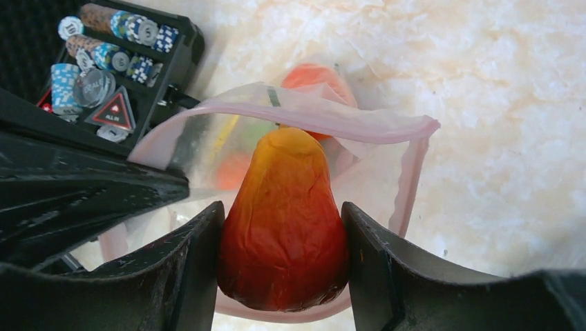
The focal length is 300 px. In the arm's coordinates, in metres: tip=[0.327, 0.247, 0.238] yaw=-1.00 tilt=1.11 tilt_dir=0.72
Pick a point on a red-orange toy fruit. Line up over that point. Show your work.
Red-orange toy fruit: at (283, 235)
Spot straight below the gripper: (285, 208)
Error right in the image ≈ 0.011 m
Error up in the image ≈ -0.012 m
Image right, in the arm's axes = (cos(yaw), sin(yaw)) = (cos(-1.00), sin(-1.00)) = (0.540, -0.841)
Image up, in the arm's axes = (-sin(yaw), cos(yaw)) = (0.841, 0.540)
Move = error right * image right + error up * image up = 0.011 * (0.540, -0.841) + (-0.012) * (0.841, 0.540) = (-0.004, -0.016) m
Goal = tip + move = (0.327, 0.247) + (-0.004, -0.016) = (0.323, 0.231) m
Distance to move = sqrt((-0.004)^2 + (-0.016)^2) = 0.016 m
Lined up before the move (within 0.02 m)? 0.016 < 0.02, so yes
